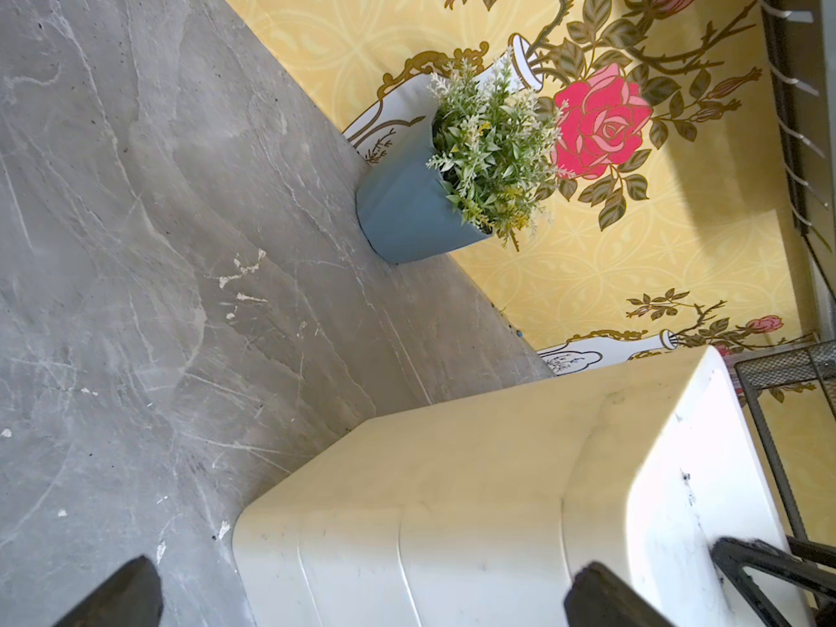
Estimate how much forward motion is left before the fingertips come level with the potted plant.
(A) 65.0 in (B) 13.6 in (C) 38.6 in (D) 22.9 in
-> (B) 13.6 in
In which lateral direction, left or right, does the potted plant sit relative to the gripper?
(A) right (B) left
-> (A) right
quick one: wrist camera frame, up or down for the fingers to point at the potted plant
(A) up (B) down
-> (A) up
